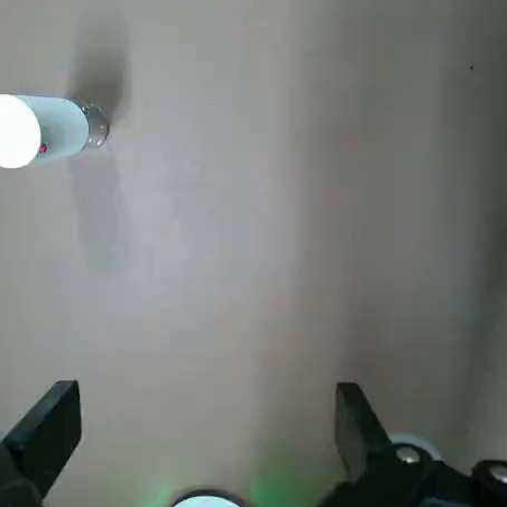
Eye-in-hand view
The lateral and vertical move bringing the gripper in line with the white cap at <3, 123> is 18.5 centimeters to the left and 12.6 centimeters up.
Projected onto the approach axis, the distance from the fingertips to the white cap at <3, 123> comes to 21.4 centimeters.
